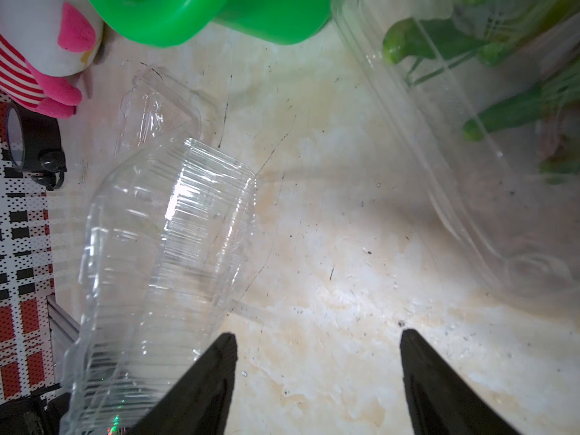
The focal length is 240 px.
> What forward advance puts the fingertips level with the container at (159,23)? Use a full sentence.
Projected onto the approach axis, the distance from the fingertips to the container at (159,23) comes to 1.9in.
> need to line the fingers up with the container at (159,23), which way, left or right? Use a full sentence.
Relative to the gripper, the container at (159,23) is on the left.
